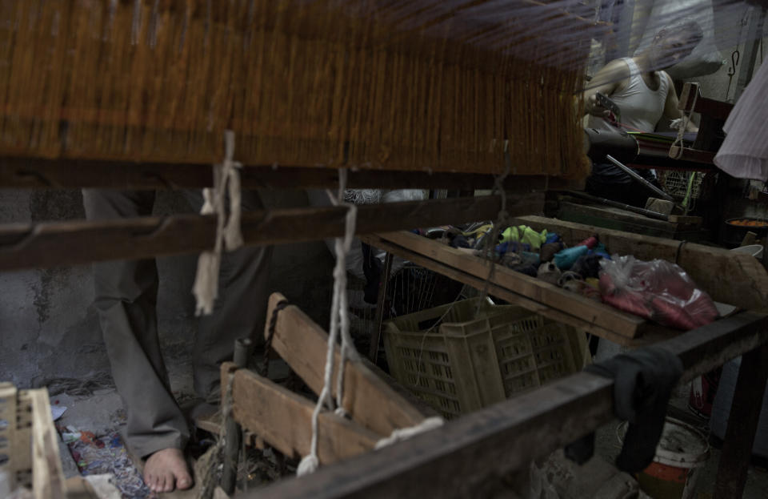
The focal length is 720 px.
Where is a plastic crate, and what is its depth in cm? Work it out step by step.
Pixel: (478, 354)
Edges: (387, 357), (584, 349)
Size in the image = √((584 - 387)² + (357 - 349)²) = 197 px
Real size ≈ 64.2 cm
Depth = focal length · real size / size in the image = 720 · 64.2 / 197 = 234.6 cm
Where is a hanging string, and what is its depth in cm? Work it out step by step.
Pixel: (334, 327)
Edges: (313, 471), (346, 173)
Size in the image = √((346 - 313)² + (471 - 173)²) = 300 px
Real size ≈ 50.1 cm
Depth = focal length · real size / size in the image = 720 · 50.1 / 300 = 120.2 cm
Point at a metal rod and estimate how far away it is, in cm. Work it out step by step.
Pixel: (233, 424)
Edges: (228, 493), (242, 338)
Size in the image = √((242 - 228)² + (493 - 338)²) = 156 px
Real size ≈ 34.6 cm
Depth = focal length · real size / size in the image = 720 · 34.6 / 156 = 159.7 cm
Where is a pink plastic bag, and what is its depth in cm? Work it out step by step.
Pixel: (655, 292)
Edges: (600, 271), (717, 315)
Size in the image = √((717 - 600)² + (315 - 271)²) = 125 px
Real size ≈ 30.1 cm
Depth = focal length · real size / size in the image = 720 · 30.1 / 125 = 173.4 cm
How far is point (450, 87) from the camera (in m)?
1.319
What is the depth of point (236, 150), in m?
1.122
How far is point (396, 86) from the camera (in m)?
1.250
